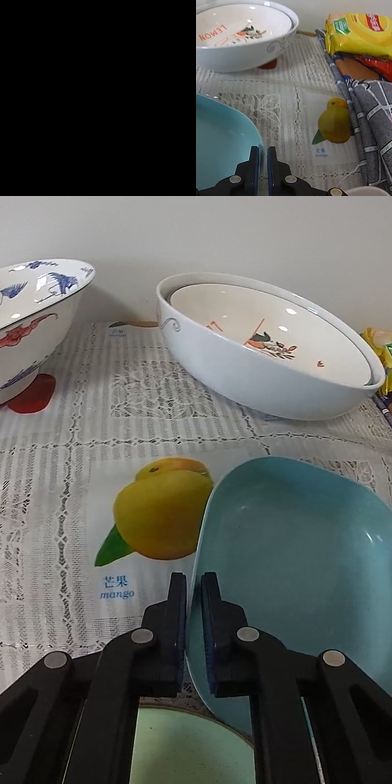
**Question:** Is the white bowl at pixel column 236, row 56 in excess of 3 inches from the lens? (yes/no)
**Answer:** yes

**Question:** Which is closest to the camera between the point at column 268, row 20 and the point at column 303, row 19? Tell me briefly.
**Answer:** The point at column 268, row 20 is closer to the camera.

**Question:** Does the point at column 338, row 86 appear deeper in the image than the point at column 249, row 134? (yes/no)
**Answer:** yes

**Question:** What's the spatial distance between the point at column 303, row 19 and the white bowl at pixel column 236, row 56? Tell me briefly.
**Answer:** Approximately 9.2 inches.

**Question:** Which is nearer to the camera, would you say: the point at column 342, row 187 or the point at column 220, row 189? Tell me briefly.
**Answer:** The point at column 220, row 189 is closer.

